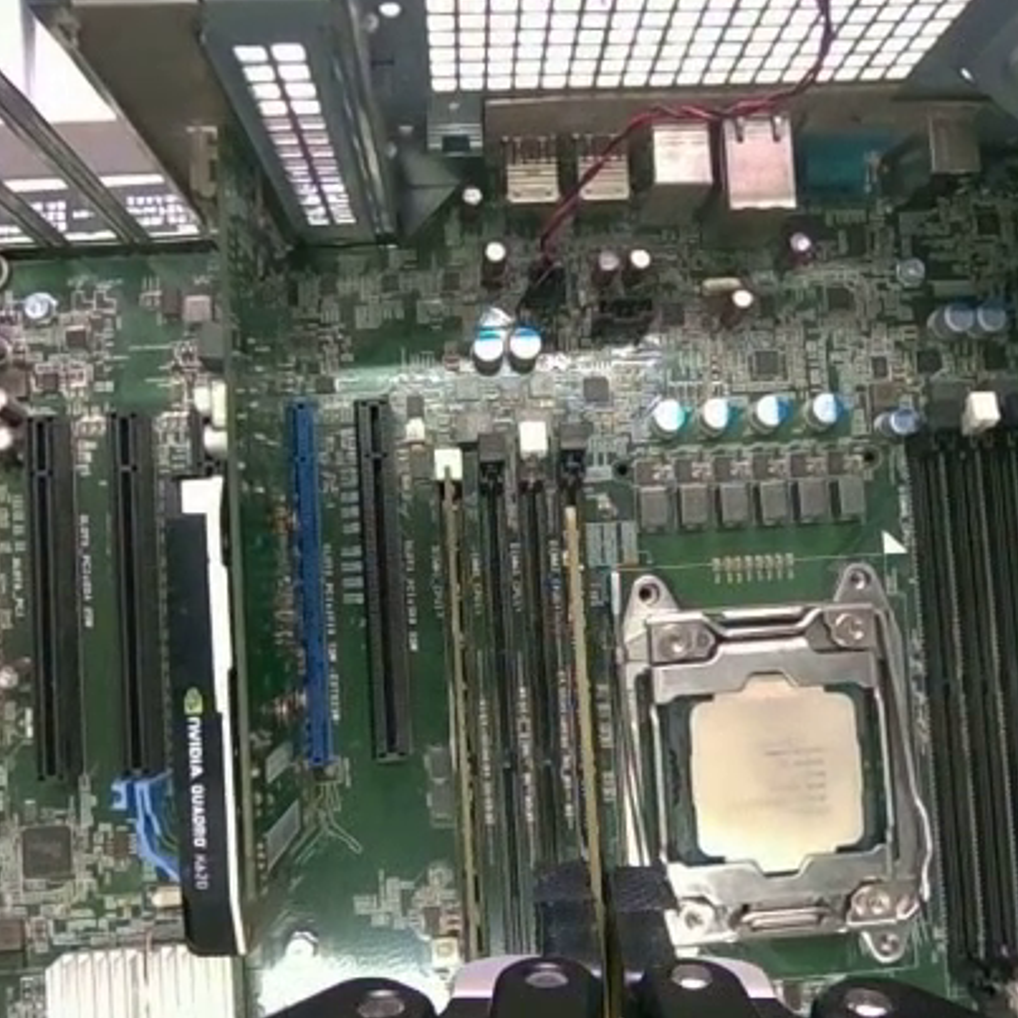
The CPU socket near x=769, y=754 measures 8 centimeters across.
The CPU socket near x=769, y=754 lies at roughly 25 centimeters from the camera.
